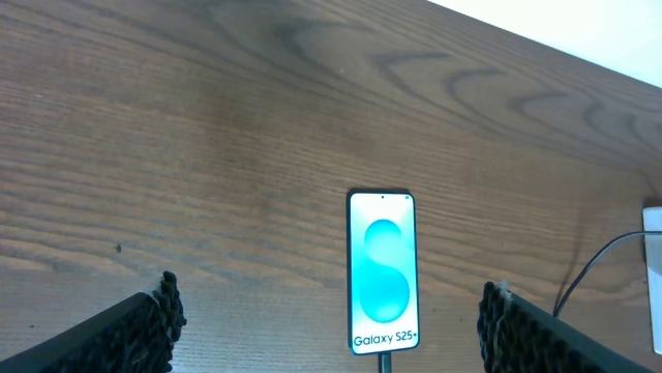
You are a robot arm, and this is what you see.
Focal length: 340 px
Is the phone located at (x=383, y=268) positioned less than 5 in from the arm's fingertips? Nope
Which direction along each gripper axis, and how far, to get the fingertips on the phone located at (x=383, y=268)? Right 2.0 in; down 5.9 in; forward 7.7 in
